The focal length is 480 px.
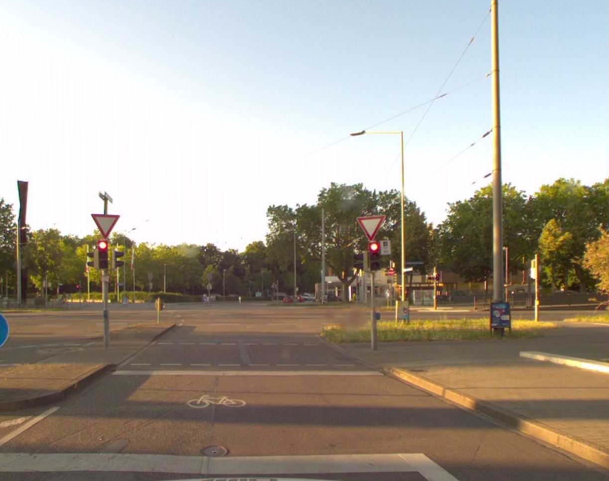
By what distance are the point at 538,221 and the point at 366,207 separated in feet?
72.6

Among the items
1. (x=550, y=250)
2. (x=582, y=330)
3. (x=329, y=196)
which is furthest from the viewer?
(x=329, y=196)

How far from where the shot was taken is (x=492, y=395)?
7272 mm

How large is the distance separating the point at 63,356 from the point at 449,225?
6733 cm

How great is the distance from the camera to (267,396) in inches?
291

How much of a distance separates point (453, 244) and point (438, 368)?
65.1 metres

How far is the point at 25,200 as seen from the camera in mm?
66741

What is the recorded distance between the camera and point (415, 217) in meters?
62.4

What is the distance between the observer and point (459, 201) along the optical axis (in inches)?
3093

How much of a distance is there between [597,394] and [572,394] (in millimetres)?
284

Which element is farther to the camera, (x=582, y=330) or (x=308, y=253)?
(x=308, y=253)

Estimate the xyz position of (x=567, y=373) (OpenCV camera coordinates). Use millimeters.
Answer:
(4630, 2399, 9324)

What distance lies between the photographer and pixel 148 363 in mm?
10779

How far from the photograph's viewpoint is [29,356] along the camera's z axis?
39.0ft

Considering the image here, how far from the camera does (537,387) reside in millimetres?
7903

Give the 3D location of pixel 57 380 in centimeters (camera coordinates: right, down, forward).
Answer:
(-424, 233, 753)

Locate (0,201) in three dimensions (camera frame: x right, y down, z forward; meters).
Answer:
(-45.11, -5.95, 66.60)

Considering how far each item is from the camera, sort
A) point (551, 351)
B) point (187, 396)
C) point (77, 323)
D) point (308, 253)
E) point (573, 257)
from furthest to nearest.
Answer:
1. point (308, 253)
2. point (77, 323)
3. point (551, 351)
4. point (573, 257)
5. point (187, 396)

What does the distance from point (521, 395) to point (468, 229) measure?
60937 millimetres

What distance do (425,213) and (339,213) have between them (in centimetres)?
1216

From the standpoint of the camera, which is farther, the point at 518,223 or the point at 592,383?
the point at 518,223

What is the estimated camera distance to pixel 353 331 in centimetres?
1942

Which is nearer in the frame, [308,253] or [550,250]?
[550,250]
